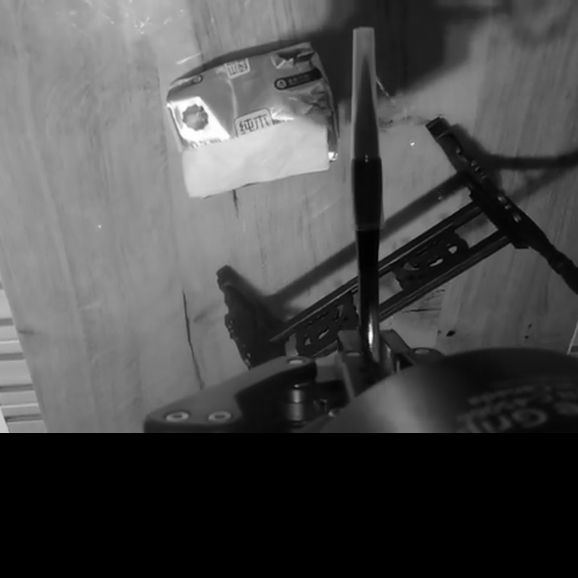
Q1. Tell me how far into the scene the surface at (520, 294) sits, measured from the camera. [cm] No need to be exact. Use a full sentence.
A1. From the viewpoint of this photo, the surface at (520, 294) is 60 cm away.

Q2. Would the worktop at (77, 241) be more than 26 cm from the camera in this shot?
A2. yes

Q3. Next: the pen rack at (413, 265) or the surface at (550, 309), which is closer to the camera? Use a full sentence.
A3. In the comparison between the pen rack at (413, 265) and the surface at (550, 309), the closer to the camera is the pen rack at (413, 265).

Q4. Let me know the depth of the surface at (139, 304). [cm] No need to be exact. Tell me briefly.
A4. The scene depth at the surface at (139, 304) is 55 cm.

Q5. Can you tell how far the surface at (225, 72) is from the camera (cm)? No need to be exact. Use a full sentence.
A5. From where the picture was taken, the surface at (225, 72) is about 40 cm away.

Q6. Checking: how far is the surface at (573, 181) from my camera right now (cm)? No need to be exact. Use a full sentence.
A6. The camera sees the surface at (573, 181) at a depth of 54 cm.

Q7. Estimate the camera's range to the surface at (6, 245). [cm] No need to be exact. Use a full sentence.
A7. From the viewpoint of this photo, the surface at (6, 245) is 50 cm away.

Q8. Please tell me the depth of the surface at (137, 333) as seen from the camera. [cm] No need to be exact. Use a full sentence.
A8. From where the picture was taken, the surface at (137, 333) is about 56 cm away.

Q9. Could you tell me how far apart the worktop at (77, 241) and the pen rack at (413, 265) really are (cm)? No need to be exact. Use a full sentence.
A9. The straight-line distance between the worktop at (77, 241) and the pen rack at (413, 265) is 30 cm.

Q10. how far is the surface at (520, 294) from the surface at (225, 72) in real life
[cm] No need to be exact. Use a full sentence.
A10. The real-world distance between the surface at (225, 72) and the surface at (520, 294) is approximately 41 cm.

